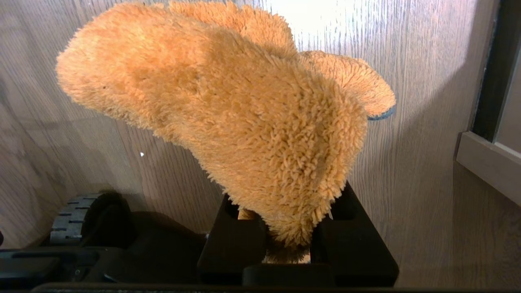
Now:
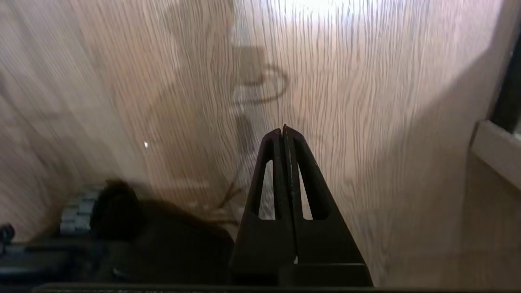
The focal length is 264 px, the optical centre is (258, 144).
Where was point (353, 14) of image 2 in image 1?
[340, 32]
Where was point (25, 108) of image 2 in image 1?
[24, 117]
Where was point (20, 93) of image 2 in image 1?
[21, 102]
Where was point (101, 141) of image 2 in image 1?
[97, 150]
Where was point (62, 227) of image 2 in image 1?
[53, 235]
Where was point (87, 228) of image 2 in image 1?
[78, 236]
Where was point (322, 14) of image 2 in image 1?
[311, 33]
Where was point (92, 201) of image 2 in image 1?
[84, 209]
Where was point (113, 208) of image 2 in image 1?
[106, 218]
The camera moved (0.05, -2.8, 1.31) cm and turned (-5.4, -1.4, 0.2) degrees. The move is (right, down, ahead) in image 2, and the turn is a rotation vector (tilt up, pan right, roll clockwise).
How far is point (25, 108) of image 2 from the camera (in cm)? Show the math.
Match in image 1: (24, 117)
Lens distortion: small
Without the rotation = (24, 117) rotated by (5.4, 1.4, -0.2) degrees = (32, 93)
Shift in y = 93 - 108 = -15 px
Pixels from centre = 93 - 144 = -51 px
Depth = (focal length * move down - pixels from centre * move ahead) / shift = (264 * (-2.8) - (-51) * 1.31) / (-15) = (-739.2 - (-66.81)) / (-15) = -672.39 / (-15) = 44.8 cm
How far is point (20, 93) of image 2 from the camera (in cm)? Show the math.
Match in image 1: (21, 102)
Lens distortion: small
Without the rotation = (21, 102) rotated by (5.4, 1.4, -0.2) degrees = (28, 78)
Shift in y = 78 - 93 = -15 px
Pixels from centre = 78 - 144 = -66 px
Depth = (focal length * move down - pixels from centre * move ahead) / shift = (264 * (-2.8) - (-66) * 1.31) / (-15) = (-739.2 - (-86.46)) / (-15) = -652.74 / (-15) = 43.5 cm
